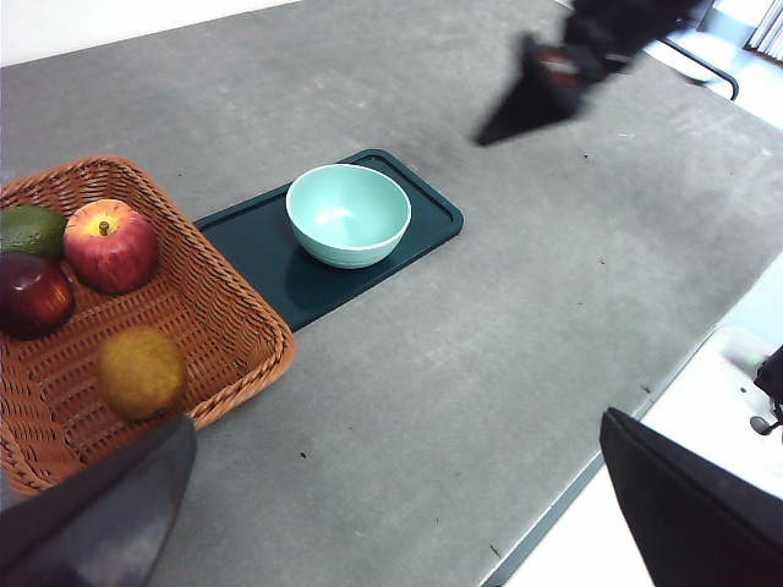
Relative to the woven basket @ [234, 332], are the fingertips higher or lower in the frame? lower
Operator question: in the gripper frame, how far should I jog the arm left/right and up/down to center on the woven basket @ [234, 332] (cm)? left 13.7 cm, down 11.7 cm
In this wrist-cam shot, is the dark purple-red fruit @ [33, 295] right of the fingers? no
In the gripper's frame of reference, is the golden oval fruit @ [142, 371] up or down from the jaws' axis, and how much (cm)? down 11.8 cm
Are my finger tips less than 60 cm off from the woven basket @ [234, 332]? yes
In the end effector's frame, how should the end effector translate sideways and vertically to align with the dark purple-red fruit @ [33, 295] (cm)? left 27.5 cm, down 7.5 cm
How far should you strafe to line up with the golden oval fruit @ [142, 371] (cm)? left 18.3 cm
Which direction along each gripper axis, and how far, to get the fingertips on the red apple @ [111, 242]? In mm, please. left 228 mm, down 44 mm, forward 320 mm
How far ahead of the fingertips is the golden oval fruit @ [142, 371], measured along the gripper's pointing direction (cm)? 24.5 cm
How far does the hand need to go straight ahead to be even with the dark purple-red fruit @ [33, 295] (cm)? 28.4 cm
